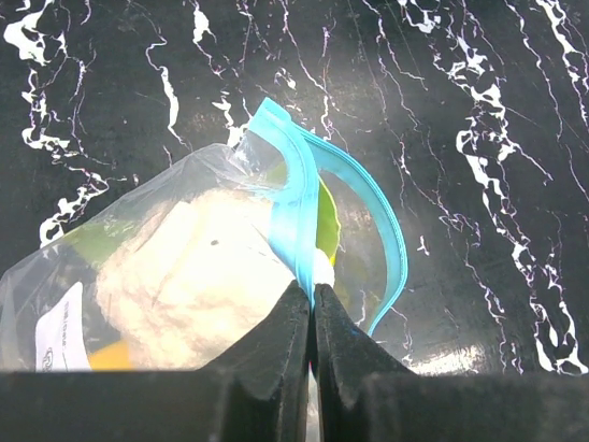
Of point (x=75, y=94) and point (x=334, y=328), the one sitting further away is point (x=75, y=94).
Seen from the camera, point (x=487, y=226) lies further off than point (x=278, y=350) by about 10.9 in.
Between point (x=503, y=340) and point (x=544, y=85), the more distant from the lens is point (x=544, y=85).
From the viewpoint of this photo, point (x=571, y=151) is 15.5 in away.
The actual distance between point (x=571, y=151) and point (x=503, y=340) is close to 7.0 in.
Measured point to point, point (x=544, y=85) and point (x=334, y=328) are 15.7 in apart.
